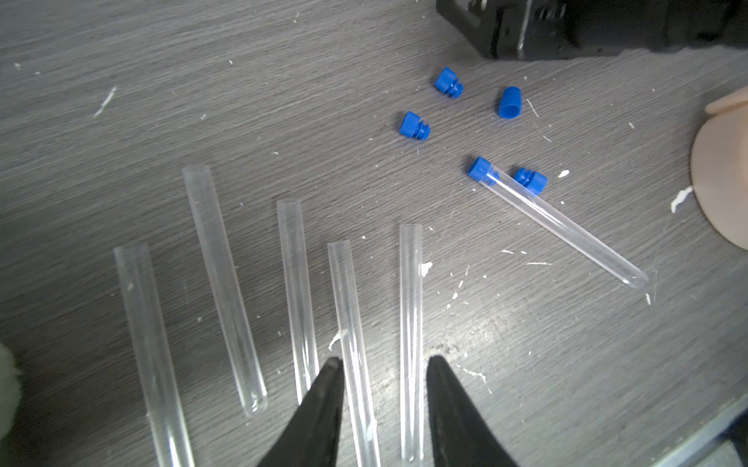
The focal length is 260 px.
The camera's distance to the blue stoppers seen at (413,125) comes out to 19 cm.
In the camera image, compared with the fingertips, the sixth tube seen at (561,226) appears higher.
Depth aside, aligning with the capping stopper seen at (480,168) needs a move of 7 cm right and 4 cm up.
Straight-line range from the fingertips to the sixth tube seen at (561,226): 19 cm.
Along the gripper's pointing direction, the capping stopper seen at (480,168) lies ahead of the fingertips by 13 cm.
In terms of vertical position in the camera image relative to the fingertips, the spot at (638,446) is further down.
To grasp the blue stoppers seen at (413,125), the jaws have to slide right.
